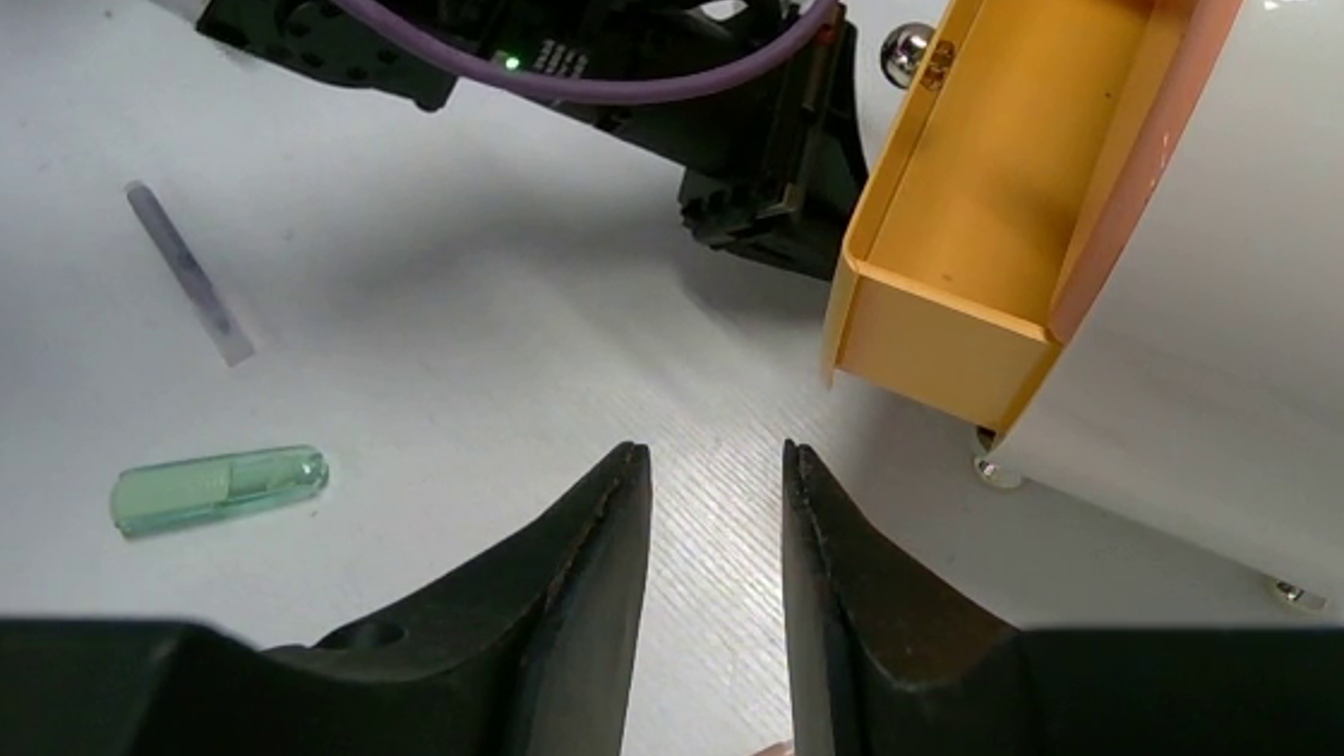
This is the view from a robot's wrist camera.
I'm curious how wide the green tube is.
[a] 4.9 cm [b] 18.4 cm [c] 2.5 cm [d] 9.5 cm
[c] 2.5 cm
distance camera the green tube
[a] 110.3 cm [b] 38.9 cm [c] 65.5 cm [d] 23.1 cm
[b] 38.9 cm
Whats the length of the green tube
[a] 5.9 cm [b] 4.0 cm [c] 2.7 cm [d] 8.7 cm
[d] 8.7 cm
